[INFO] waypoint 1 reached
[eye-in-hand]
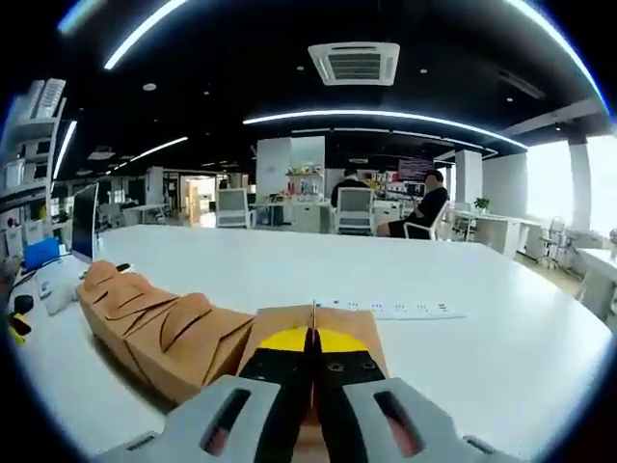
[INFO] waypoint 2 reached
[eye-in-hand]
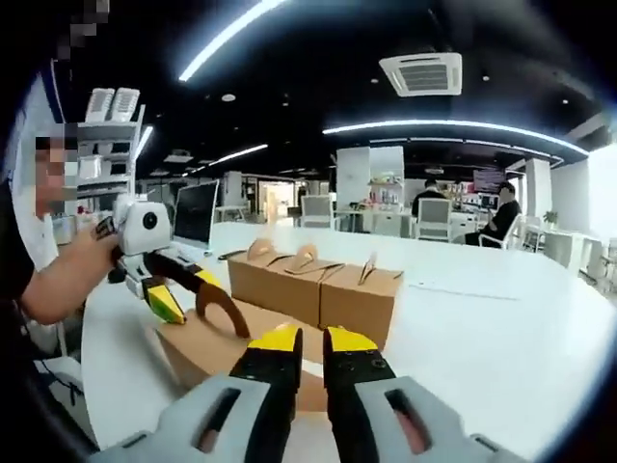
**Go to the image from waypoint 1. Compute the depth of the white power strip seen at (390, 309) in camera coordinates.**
31.4 centimeters.

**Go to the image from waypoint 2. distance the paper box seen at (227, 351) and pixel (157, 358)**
16.3 centimeters.

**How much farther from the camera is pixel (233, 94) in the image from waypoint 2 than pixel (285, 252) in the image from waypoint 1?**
177.7 centimeters.

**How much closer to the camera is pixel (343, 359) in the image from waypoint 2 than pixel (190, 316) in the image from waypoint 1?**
6.1 centimeters.

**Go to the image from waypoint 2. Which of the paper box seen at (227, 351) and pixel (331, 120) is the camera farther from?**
Pixel (331, 120).

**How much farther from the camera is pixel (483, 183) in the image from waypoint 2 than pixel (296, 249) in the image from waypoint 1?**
142.4 centimeters.

